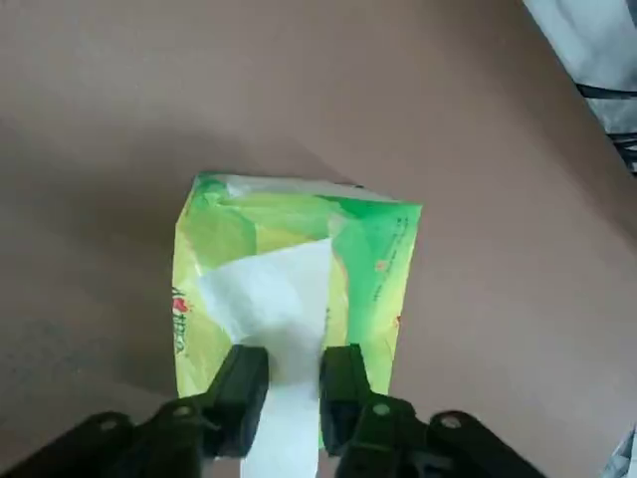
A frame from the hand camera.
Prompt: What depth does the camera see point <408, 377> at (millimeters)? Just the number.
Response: 276

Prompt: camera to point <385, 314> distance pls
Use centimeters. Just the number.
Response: 20

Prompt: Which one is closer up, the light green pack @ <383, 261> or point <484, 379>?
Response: light green pack @ <383, 261>

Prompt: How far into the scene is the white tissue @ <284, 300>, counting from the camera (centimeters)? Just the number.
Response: 15

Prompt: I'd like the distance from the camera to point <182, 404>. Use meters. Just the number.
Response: 0.10

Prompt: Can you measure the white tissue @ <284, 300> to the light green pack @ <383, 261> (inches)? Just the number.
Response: 2

